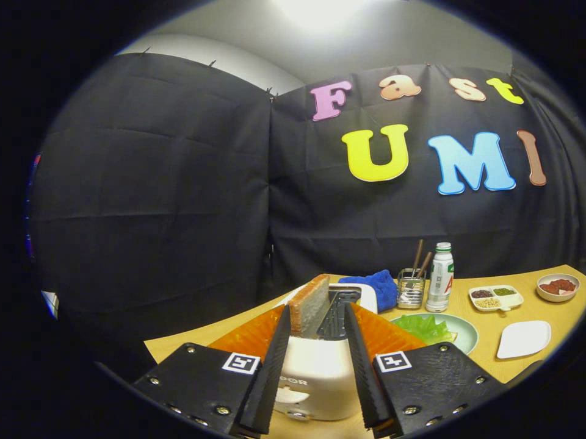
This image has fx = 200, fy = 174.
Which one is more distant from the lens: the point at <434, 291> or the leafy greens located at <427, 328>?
the point at <434, 291>
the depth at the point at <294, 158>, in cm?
104.5 cm
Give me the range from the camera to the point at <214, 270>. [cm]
84.4 cm
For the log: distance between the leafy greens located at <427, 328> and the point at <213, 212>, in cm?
90.8 cm
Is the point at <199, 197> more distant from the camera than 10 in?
yes
